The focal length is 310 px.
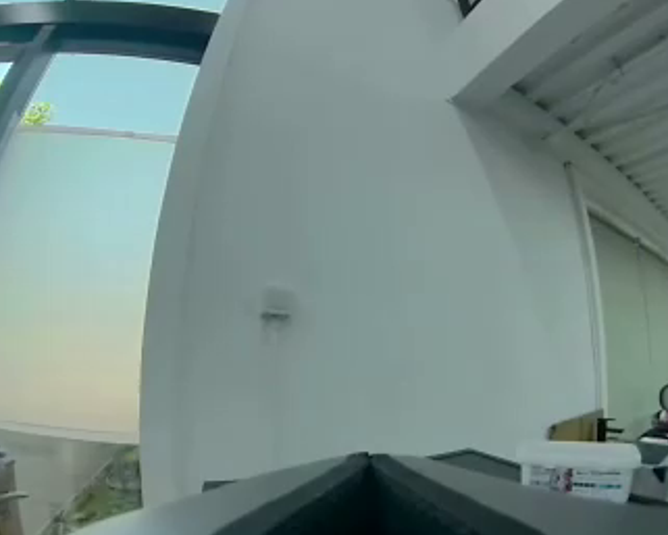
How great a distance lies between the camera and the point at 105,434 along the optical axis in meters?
0.883

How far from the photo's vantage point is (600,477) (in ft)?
0.831

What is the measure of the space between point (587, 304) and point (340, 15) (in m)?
2.119

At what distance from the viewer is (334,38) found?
1.271m

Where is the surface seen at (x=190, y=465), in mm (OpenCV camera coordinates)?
(-404, 529, 726)

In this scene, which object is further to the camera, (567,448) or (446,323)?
(446,323)

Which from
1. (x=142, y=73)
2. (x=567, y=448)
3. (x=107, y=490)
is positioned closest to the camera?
(x=567, y=448)

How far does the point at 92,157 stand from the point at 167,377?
0.950 metres

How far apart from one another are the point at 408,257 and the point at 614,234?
7.883ft

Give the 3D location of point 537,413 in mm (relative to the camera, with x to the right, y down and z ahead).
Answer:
(965, 682, 1209)

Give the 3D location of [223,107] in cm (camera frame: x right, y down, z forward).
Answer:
(-38.2, -55.4, 101.4)

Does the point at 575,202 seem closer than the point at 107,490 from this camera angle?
No

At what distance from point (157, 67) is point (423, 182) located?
1325 millimetres

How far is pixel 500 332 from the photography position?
1215 mm

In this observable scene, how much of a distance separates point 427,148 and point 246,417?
1.239 meters

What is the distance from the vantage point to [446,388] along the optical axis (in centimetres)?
105.5

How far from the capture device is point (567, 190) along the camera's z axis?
5.667 feet

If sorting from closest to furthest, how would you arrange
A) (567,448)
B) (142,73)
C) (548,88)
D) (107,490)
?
1. (567,448)
2. (107,490)
3. (142,73)
4. (548,88)

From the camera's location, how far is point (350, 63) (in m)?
1.264

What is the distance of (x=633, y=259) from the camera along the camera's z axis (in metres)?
2.228

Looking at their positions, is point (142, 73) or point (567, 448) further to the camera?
point (142, 73)

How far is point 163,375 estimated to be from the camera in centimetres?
76.4

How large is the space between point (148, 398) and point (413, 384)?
2.698 feet
